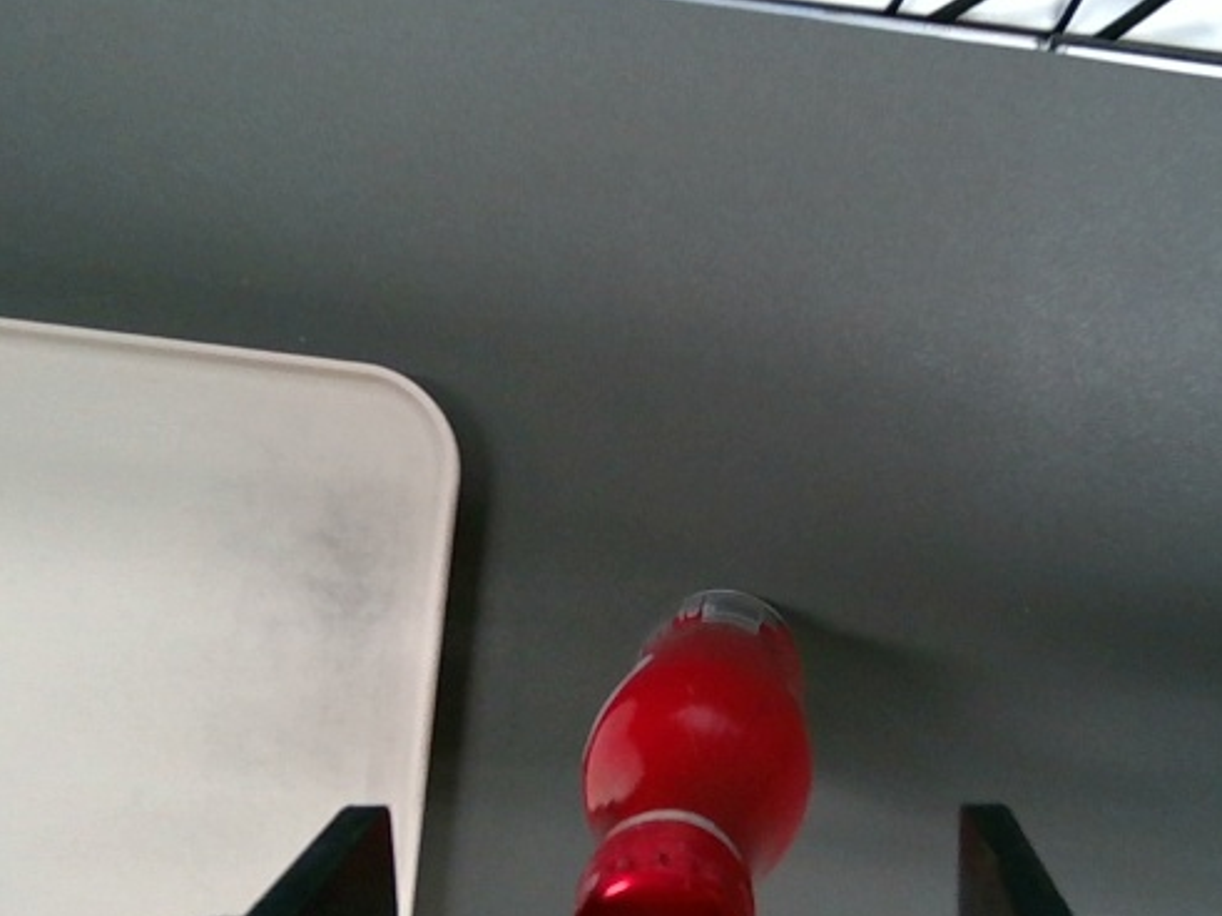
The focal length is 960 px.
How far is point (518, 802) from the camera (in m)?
0.326
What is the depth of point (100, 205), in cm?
31.9
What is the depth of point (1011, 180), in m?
0.313
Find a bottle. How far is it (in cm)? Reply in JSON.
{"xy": [695, 760], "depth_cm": 18.4}
